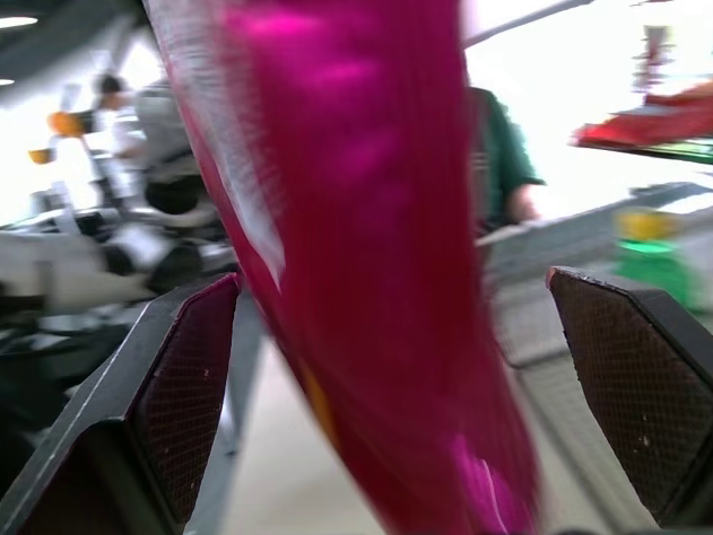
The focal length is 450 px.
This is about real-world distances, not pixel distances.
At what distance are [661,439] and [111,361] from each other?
0.275 feet

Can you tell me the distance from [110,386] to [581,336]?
3.38 inches

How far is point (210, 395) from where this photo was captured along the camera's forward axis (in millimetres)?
80

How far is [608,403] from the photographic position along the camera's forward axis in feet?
0.265

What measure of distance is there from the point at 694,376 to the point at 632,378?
14 millimetres

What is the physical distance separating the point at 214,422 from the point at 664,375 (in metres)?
0.075

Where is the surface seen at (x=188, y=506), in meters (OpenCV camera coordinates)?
(-0.026, 0.038, 0.069)

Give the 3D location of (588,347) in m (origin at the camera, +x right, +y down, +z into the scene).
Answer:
(0.046, 0.016, 0.089)

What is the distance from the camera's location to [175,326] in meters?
0.070

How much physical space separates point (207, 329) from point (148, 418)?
0.074 feet

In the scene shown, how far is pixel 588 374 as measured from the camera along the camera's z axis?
89 mm

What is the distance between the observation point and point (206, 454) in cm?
7.7

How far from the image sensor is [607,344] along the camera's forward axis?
81 millimetres

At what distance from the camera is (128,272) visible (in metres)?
0.383

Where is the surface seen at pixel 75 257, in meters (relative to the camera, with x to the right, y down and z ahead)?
(-0.228, -0.008, 0.354)

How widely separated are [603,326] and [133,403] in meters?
0.079

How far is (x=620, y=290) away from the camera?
3.04 inches

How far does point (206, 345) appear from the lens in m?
0.080
